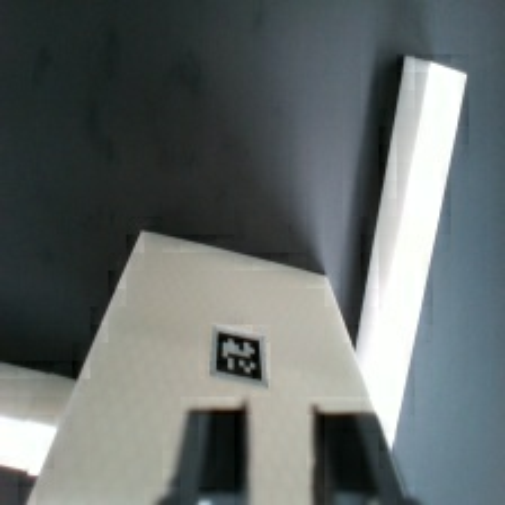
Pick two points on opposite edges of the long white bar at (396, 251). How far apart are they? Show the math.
True size ≈ 3.6 cm
Opposite edges: (372, 247), (429, 257)
Size in the image = √((429 − 372)² + (257 − 247)²) = 58 px
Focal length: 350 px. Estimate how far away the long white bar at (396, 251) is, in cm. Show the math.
Distance = focal length × true size / size in the image = 350 × 3.6 / 58 = 21.7 cm
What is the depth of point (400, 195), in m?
0.206
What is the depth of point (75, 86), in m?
0.205
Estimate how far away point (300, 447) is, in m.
0.133
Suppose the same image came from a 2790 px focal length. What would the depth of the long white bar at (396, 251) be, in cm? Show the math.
Distance = focal length × true size / size in the image = 2790 × 3.6 / 58 = 173.2 cm
